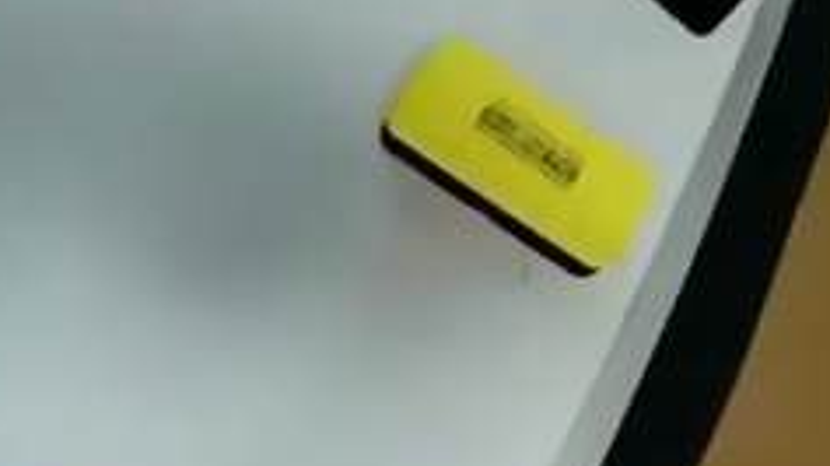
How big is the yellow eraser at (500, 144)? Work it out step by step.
Real span ≈ 11.2 cm
Endpoints: (406, 78), (632, 238)
Apparent span = sqrt((632 - 406)^2 + (238 - 78)^2) = 277 px
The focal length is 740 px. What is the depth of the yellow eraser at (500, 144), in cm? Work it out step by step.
Distance from the camera = focal length * real span / apparent span = 740 * 11.2 / 277 = 29.9 cm
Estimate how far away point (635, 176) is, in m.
0.31
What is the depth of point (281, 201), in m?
0.28
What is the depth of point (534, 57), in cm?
34.5
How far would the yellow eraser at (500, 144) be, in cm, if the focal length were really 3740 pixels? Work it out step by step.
Distance from the camera = focal length * real span / apparent span = 3740 * 11.2 / 277 = 151.2 cm
